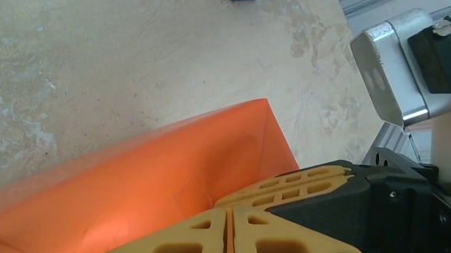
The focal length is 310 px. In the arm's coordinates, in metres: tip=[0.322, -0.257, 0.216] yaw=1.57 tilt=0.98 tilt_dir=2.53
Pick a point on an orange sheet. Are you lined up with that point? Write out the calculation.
Orange sheet: at (156, 187)
Spot straight below the gripper: (154, 213)
Gap right in the picture: about 0.000 m
Gap up in the picture: about 0.011 m
Picture right, in the arm's axes = (cos(yaw), sin(yaw)) = (cos(1.57), sin(1.57)) = (0.001, 1.000)
Picture up, in the arm's axes = (-sin(yaw), cos(yaw)) = (-1.000, 0.001)
Move = gap right * picture right + gap up * picture up = 0.000 * (0.001, 1.000) + 0.011 * (-1.000, 0.001) = (-0.011, 0.000) m
Target = tip + move = (0.322, -0.257) + (-0.011, 0.000) = (0.311, -0.257) m
Distance to move = sqrt((-0.011)^2 + 0.000^2) = 0.011 m
Lined up (within 0.02 m)? 0.011 < 0.02, so yes
